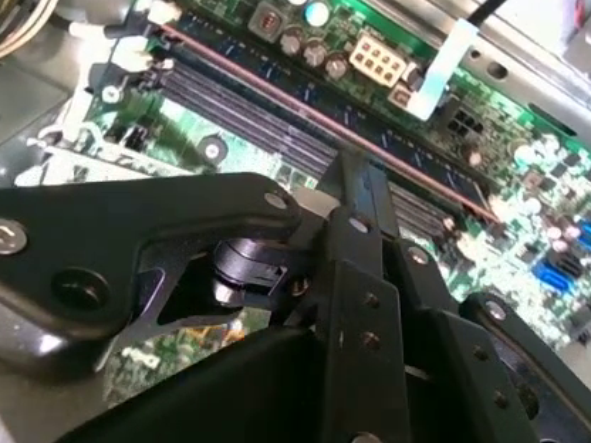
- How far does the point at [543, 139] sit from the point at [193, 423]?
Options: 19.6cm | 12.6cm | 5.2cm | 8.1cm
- 19.6cm
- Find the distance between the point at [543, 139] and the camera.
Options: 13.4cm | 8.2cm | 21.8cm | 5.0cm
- 21.8cm
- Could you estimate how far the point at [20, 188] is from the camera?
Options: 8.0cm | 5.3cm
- 8.0cm
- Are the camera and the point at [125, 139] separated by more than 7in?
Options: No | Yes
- Yes
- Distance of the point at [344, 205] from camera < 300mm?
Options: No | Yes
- Yes
